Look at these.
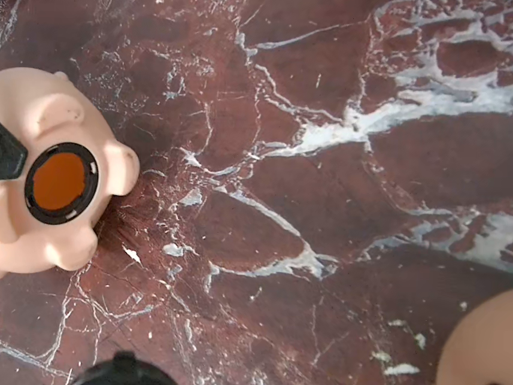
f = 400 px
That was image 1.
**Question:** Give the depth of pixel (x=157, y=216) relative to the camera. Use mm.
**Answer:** Roughly 246 millimetres from the viewpoint.

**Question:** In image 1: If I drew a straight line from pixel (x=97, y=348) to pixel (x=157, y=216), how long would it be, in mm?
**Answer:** Roughly 83 millimetres in a straight line.

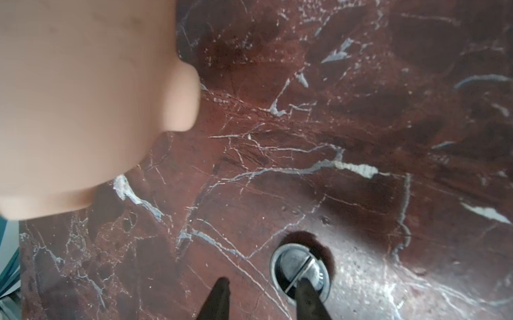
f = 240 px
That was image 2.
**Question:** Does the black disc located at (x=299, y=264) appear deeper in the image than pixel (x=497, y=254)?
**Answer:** Yes

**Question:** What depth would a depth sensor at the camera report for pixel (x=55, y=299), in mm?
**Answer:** 306 millimetres from the camera.

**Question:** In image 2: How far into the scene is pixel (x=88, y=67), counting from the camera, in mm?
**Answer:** About 65 millimetres from the camera.

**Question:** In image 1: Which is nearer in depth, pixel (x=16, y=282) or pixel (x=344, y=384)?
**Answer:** Pixel (x=344, y=384), it seems.

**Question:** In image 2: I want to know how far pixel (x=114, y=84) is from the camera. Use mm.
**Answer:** Its depth is about 70 millimetres.

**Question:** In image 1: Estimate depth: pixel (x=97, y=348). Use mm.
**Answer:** Roughly 223 millimetres from the viewpoint.

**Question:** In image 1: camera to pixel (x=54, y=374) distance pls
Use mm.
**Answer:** Roughly 222 millimetres.

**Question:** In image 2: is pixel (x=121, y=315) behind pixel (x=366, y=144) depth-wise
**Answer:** Yes

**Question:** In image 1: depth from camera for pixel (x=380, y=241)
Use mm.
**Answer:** Pixel (x=380, y=241) sits about 220 millimetres away.

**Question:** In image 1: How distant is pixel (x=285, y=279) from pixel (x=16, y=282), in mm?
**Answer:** Roughly 183 millimetres in a straight line.

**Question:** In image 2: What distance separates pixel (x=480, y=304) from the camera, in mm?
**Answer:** Around 104 millimetres.

